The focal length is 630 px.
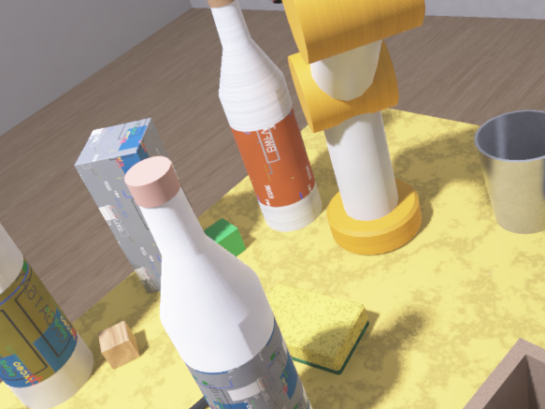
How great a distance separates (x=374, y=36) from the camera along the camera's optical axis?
461mm

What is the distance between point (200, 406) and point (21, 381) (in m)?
0.19

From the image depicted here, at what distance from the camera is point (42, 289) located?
637 millimetres

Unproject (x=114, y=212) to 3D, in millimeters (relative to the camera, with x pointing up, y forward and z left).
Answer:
(-9, 693, 173)

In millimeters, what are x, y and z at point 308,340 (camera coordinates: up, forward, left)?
(-130, 605, -35)

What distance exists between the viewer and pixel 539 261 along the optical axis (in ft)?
2.10

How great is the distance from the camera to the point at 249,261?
764mm

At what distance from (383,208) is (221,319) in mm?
327

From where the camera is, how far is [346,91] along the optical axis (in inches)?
22.84

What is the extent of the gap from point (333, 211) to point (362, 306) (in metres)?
0.15

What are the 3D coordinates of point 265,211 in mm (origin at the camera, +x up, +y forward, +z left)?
(-8, 786, 9)

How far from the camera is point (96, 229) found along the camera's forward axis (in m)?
2.58

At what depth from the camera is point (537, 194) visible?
24.80 inches

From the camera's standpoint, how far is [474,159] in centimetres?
79.6

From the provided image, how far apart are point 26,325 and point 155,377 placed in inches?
5.56

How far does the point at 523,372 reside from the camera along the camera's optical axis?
1.591ft
